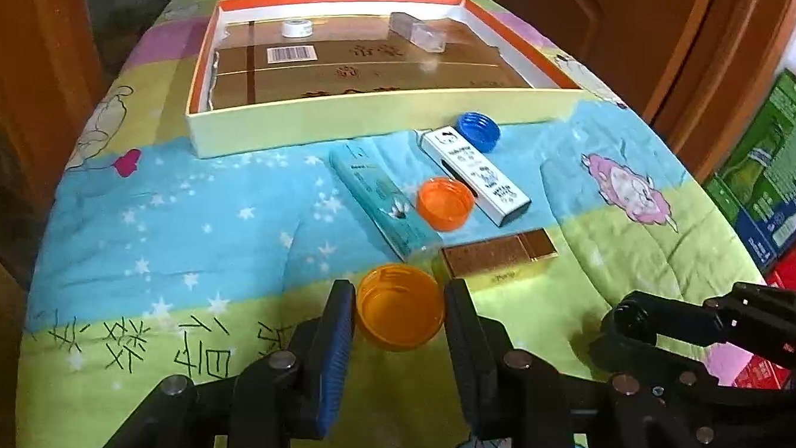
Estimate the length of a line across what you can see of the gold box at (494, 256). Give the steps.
Actual size ~ 2.2 cm
Endpoints: (491, 239), (500, 284)
Size in the image = sqrt((500 - 491)**2 + (284 - 239)**2) = 46 px
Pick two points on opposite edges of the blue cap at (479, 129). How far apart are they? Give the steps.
Actual size ~ 3.1 cm
Endpoints: (462, 114), (496, 144)
Size in the image = sqrt((496 - 462)**2 + (144 - 114)**2) = 45 px
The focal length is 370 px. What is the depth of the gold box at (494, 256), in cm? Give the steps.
Depth = focal length * actual size / size in the image = 370 * 2.2 / 46 = 17.7 cm
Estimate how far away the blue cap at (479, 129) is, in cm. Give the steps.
Depth = focal length * actual size / size in the image = 370 * 3.1 / 45 = 25.5 cm
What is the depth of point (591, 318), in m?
0.17
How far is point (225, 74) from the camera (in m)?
0.26
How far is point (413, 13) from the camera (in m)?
0.40
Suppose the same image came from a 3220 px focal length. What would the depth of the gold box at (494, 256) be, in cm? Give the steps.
Depth = focal length * actual size / size in the image = 3220 * 2.2 / 46 = 154.0 cm
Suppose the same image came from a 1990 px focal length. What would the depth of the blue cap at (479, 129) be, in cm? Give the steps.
Depth = focal length * actual size / size in the image = 1990 * 3.1 / 45 = 137.1 cm
